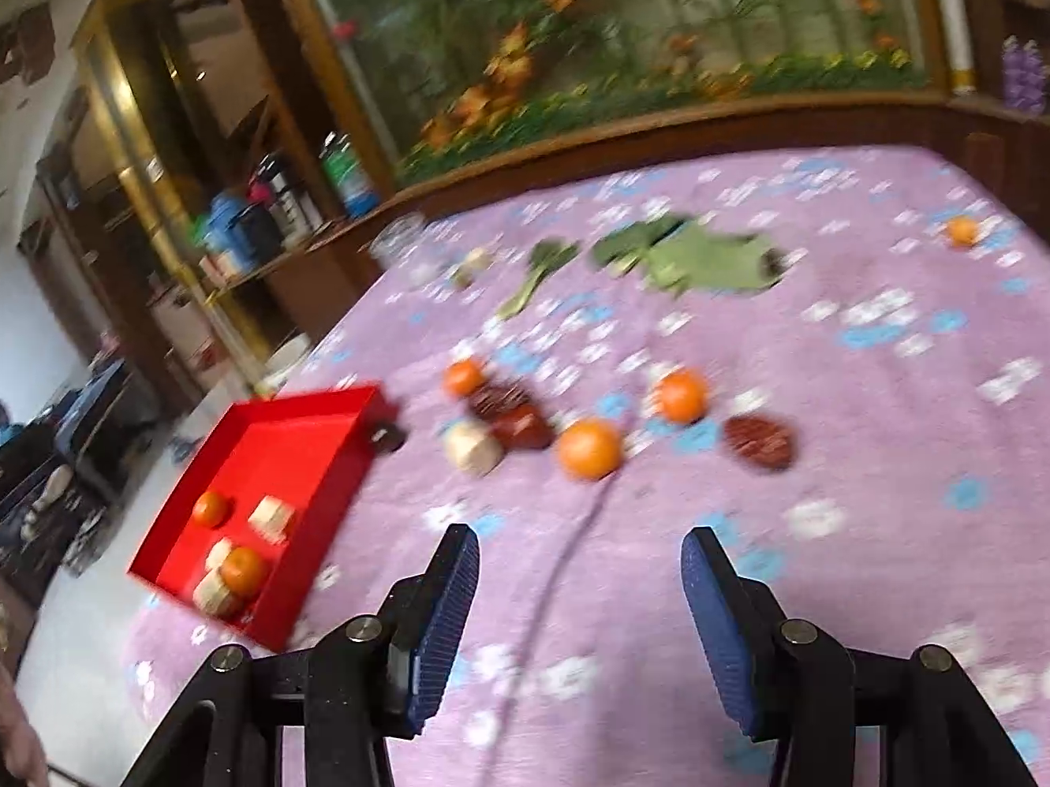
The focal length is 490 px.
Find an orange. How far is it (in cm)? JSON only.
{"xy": [591, 448], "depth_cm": 26.5}
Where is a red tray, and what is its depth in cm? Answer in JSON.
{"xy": [306, 451], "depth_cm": 39.4}
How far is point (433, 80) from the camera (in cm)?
119.8
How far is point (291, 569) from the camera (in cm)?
26.5
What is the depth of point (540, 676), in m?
0.20
